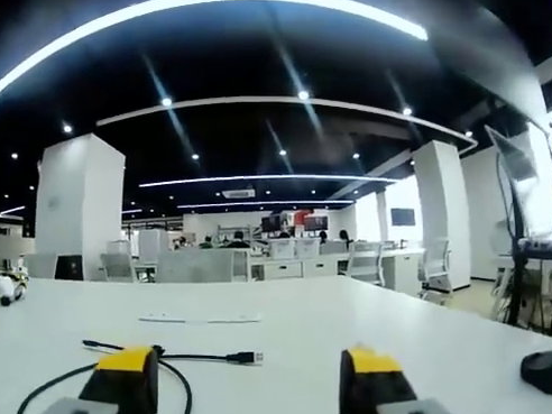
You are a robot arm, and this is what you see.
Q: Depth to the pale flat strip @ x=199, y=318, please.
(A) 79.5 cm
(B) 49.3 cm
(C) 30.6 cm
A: B
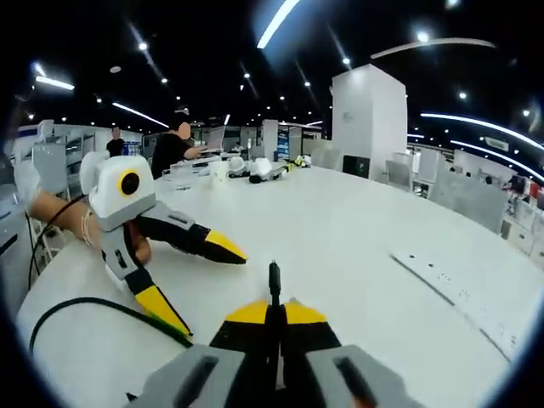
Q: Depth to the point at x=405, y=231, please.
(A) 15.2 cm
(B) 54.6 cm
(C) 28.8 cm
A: C
